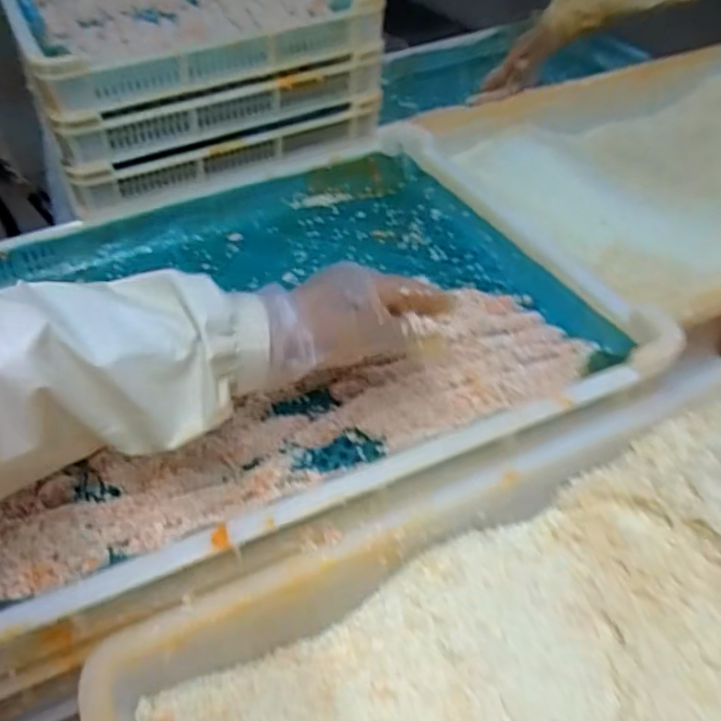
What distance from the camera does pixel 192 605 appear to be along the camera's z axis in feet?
1.330

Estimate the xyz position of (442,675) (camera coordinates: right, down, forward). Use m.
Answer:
(0.051, 0.206, 0.459)

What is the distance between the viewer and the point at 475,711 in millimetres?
448

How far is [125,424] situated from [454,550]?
251 mm

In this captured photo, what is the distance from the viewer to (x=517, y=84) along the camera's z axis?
116.6cm

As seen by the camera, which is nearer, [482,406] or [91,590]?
[91,590]

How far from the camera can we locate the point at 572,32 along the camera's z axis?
3.671ft

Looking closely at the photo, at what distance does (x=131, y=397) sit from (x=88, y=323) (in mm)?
50

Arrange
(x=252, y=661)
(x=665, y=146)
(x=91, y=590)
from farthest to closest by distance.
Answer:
(x=665, y=146)
(x=252, y=661)
(x=91, y=590)

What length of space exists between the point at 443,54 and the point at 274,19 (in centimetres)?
56.4

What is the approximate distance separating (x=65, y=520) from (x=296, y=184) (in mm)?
433

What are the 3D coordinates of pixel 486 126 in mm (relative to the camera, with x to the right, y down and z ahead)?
(172, -324, 895)

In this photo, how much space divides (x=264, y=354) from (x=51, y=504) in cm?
19.6

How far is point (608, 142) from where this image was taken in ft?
3.078

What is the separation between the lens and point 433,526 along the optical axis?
0.455 m

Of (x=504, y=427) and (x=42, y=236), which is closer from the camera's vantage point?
(x=504, y=427)

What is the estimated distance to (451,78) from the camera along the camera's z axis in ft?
4.262

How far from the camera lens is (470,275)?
636 millimetres

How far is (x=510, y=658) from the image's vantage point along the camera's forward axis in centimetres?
45.5

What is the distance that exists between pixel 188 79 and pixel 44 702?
602 millimetres

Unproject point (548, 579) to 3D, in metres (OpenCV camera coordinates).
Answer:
(0.127, 0.148, 0.480)

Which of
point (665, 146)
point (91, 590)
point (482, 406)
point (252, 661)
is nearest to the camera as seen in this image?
point (91, 590)

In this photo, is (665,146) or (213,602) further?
(665,146)
